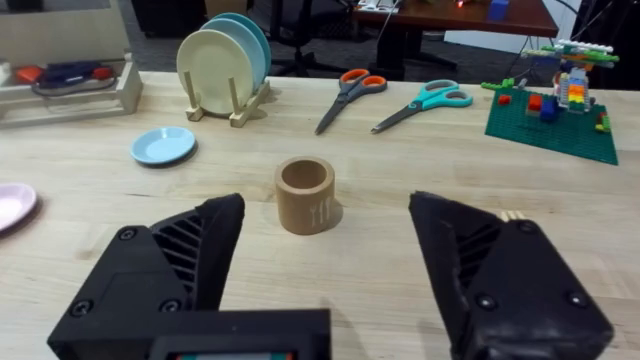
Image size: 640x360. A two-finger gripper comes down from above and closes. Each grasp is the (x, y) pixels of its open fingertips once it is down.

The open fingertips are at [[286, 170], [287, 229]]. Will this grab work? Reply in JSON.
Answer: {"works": true}

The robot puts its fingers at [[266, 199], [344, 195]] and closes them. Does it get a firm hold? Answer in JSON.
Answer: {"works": true}

